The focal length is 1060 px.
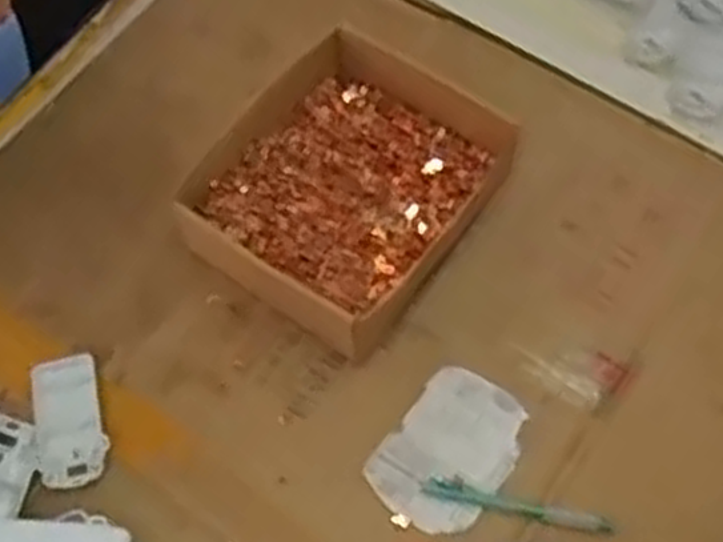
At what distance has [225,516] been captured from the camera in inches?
28.07

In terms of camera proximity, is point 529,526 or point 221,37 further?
point 221,37

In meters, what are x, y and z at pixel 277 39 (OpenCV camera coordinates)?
(-0.072, -0.198, 0.901)

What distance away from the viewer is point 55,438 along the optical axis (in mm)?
732

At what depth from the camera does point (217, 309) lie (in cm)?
79.1

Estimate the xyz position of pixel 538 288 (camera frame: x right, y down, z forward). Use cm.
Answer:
(13.3, 1.3, 79.4)

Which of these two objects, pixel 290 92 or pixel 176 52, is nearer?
pixel 290 92

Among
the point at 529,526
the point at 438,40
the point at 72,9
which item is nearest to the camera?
the point at 529,526

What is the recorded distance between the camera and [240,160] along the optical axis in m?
0.802

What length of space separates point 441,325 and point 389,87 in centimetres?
19.6

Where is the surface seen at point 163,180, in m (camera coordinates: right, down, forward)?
(-0.161, -0.073, 0.855)

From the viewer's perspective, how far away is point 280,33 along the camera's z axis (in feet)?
2.960

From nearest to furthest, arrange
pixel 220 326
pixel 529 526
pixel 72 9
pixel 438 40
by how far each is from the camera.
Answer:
1. pixel 529 526
2. pixel 220 326
3. pixel 438 40
4. pixel 72 9

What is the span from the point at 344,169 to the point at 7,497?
34.2cm

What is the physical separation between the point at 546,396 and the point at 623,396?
0.054m

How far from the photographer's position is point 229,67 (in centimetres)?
90.2

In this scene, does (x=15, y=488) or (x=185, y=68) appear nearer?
(x=15, y=488)

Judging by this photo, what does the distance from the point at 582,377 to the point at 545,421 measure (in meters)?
0.045

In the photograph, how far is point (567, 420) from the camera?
0.742 meters

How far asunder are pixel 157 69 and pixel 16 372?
11.57 inches

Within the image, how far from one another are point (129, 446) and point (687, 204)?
455mm

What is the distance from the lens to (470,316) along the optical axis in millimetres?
783

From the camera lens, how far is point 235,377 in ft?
2.499
